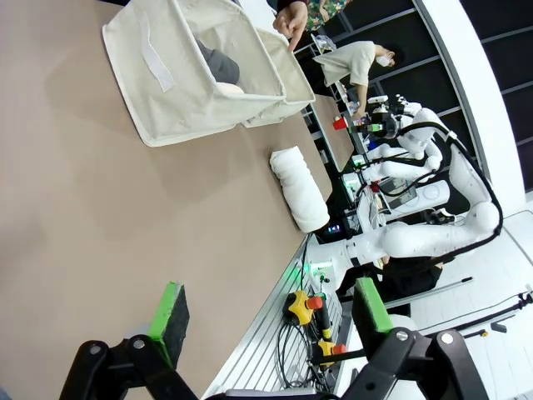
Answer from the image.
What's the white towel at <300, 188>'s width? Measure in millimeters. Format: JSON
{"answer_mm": 81}
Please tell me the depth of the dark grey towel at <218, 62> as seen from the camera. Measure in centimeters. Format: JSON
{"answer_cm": 50.3}
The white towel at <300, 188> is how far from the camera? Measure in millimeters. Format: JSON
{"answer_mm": 711}
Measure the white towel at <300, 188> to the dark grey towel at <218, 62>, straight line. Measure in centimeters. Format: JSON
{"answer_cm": 34.5}
